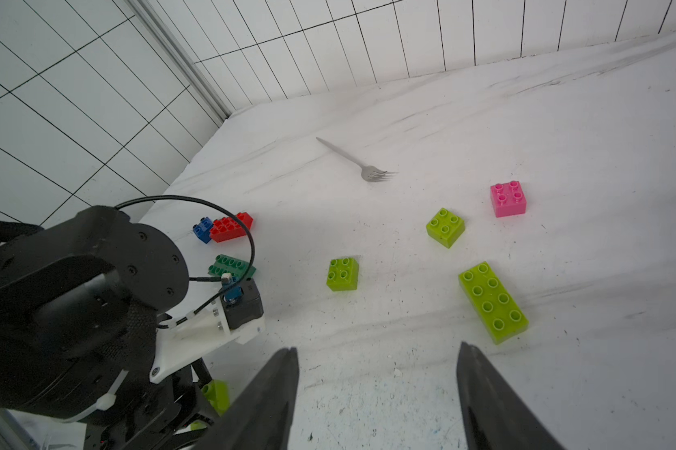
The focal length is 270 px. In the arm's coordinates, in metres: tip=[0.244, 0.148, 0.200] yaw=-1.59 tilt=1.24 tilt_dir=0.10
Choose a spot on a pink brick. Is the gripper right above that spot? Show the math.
Pink brick: pixel (508, 199)
Going straight down, the gripper lands at: (446, 432)
Offset right in the picture ≈ 0.105 m
Offset up in the picture ≈ 0.192 m
Picture right, in the arm's axes = (cos(yaw), sin(yaw)) = (cos(-1.59), sin(-1.59)) = (-0.019, -1.000)
Picture up, in the arm's axes = (-sin(yaw), cos(yaw)) = (1.000, -0.019)
Move = offset right × picture right + offset up × picture up = 0.105 × (-0.019, -1.000) + 0.192 × (1.000, -0.019) = (0.190, -0.109) m
Target = tip + move = (0.244, 0.148) + (0.190, -0.109) = (0.434, 0.039) m
Distance to move = √(0.190² + (-0.109)²) = 0.219 m
Lined up (within 0.02 m)? 0.219 ≥ 0.02, so no
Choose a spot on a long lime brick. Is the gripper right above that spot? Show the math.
Long lime brick: pixel (494, 303)
Going straight down, the gripper lands at: (446, 432)
Offset right in the picture ≈ 0.060 m
Offset up in the picture ≈ 0.085 m
Picture right, in the arm's axes = (cos(yaw), sin(yaw)) = (cos(-1.59), sin(-1.59)) = (-0.019, -1.000)
Picture up, in the arm's axes = (-sin(yaw), cos(yaw)) = (1.000, -0.019)
Move = offset right × picture right + offset up × picture up = 0.060 × (-0.019, -1.000) + 0.085 × (1.000, -0.019) = (0.084, -0.062) m
Target = tip + move = (0.244, 0.148) + (0.084, -0.062) = (0.328, 0.086) m
Distance to move = √(0.084² + (-0.062)²) = 0.104 m
Lined up (within 0.02 m)? 0.104 ≥ 0.02, so no
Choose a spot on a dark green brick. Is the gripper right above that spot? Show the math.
Dark green brick: pixel (230, 266)
Going straight down, the gripper lands at: (446, 432)
Offset right in the picture ≈ -0.273 m
Offset up in the picture ≈ 0.179 m
Picture right, in the arm's axes = (cos(yaw), sin(yaw)) = (cos(-1.59), sin(-1.59)) = (-0.019, -1.000)
Picture up, in the arm's axes = (-sin(yaw), cos(yaw)) = (1.000, -0.019)
Move = offset right × picture right + offset up × picture up = -0.273 × (-0.019, -1.000) + 0.179 × (1.000, -0.019) = (0.184, 0.270) m
Target = tip + move = (0.244, 0.148) + (0.184, 0.270) = (0.428, 0.418) m
Distance to move = √(0.184² + 0.270²) = 0.327 m
Lined up (within 0.02 m)? 0.327 ≥ 0.02, so no
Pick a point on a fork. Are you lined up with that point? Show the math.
Fork: pixel (354, 161)
Going straight down, the gripper lands at: (446, 432)
Offset right in the picture ≈ -0.099 m
Offset up in the picture ≈ 0.349 m
Picture right, in the arm's axes = (cos(yaw), sin(yaw)) = (cos(-1.59), sin(-1.59)) = (-0.019, -1.000)
Picture up, in the arm's axes = (-sin(yaw), cos(yaw)) = (1.000, -0.019)
Move = offset right × picture right + offset up × picture up = -0.099 × (-0.019, -1.000) + 0.349 × (1.000, -0.019) = (0.351, 0.092) m
Target = tip + move = (0.244, 0.148) + (0.351, 0.092) = (0.595, 0.240) m
Distance to move = √(0.351² + 0.092²) = 0.363 m
Lined up (within 0.02 m)? 0.363 ≥ 0.02, so no
